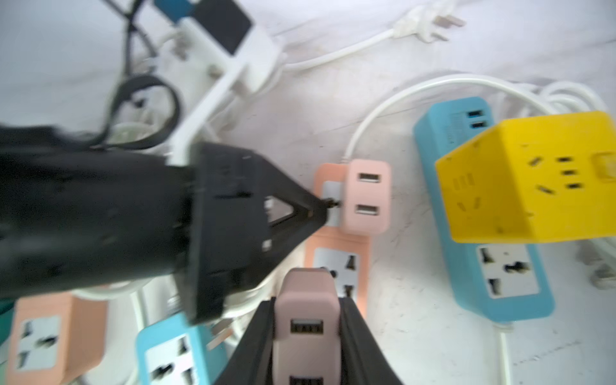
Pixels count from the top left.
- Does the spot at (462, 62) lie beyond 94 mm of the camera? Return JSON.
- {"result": true}
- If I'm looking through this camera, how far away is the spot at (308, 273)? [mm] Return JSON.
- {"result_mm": 102}
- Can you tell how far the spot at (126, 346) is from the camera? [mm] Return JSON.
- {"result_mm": 191}
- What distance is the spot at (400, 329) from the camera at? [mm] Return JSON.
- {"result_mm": 177}
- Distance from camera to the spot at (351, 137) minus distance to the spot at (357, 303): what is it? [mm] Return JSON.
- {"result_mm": 56}
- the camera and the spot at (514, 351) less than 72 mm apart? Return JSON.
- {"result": false}
